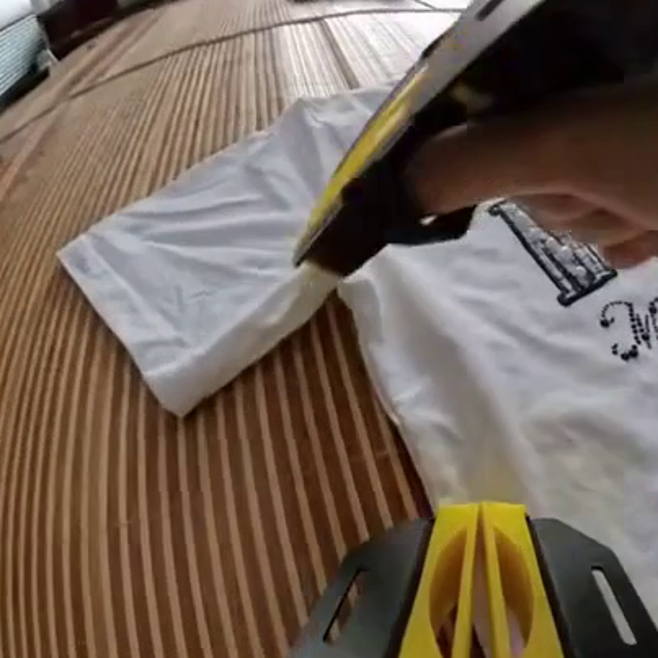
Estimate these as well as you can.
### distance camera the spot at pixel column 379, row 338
31.2 cm, roughly.

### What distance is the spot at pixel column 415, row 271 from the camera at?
Maybe 35.4 cm.

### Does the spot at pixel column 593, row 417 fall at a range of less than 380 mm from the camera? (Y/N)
Y.

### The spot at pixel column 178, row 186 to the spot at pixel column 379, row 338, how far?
Roughly 32.7 cm.

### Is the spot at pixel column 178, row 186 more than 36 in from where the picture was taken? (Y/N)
N.

